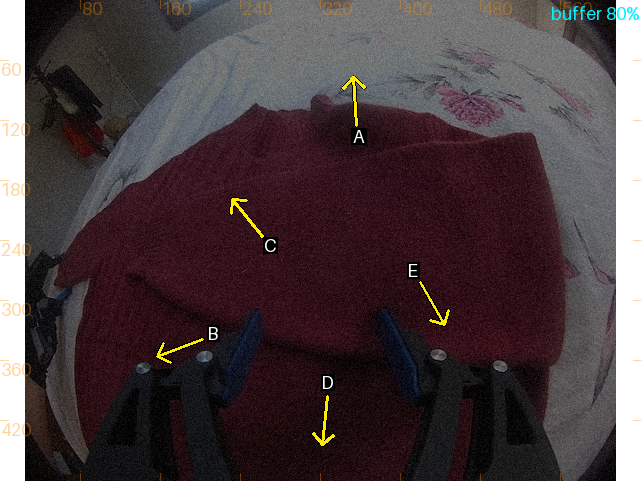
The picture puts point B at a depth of 13.3 cm.
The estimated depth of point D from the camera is 9.1 cm.
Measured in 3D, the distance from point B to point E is 20.4 cm.
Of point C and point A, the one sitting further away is point A.
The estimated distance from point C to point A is 26.1 cm.
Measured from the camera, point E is 10.5 cm away.
